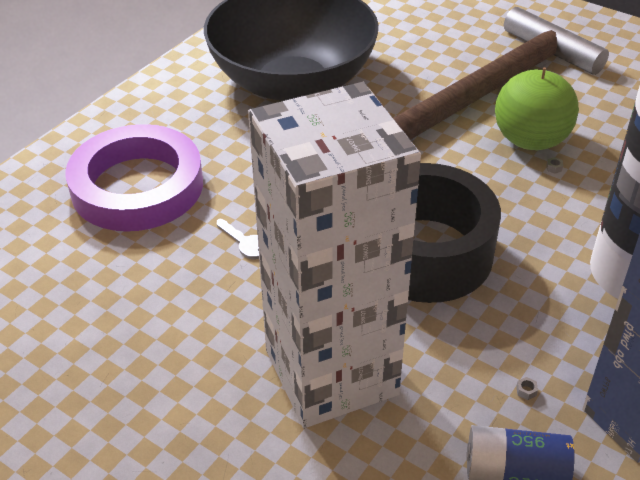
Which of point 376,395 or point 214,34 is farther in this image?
point 214,34

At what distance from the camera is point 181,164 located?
75.9 cm

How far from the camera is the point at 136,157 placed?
0.802 metres

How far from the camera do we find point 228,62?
0.809 meters

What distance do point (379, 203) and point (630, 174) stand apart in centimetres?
22.4

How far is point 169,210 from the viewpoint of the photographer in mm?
736

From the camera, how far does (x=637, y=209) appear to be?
623mm

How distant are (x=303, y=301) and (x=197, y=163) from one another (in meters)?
0.282

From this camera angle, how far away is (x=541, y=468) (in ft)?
1.789

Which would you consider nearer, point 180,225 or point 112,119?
point 180,225

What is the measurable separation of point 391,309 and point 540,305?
0.174 m

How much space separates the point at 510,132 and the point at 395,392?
283 mm

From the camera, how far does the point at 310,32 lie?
0.920 m

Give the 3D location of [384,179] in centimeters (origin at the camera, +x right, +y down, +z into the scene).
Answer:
(3.4, -3.2, 47.4)

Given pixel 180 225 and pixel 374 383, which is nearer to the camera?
pixel 374 383

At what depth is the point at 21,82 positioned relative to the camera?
248.8 cm

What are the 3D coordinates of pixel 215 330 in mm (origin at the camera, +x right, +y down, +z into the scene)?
(-76, 66, 660)

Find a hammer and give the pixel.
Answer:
[504,68]

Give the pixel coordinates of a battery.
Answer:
(518,455)
